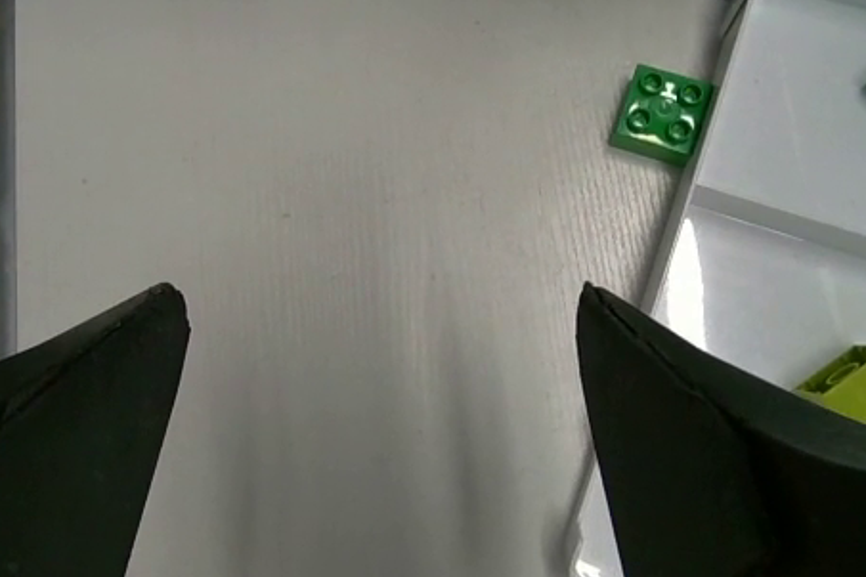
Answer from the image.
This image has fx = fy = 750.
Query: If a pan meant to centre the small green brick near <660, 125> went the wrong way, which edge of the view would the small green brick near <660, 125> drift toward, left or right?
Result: Right.
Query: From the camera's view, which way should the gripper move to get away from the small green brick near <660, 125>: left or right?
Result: Left.
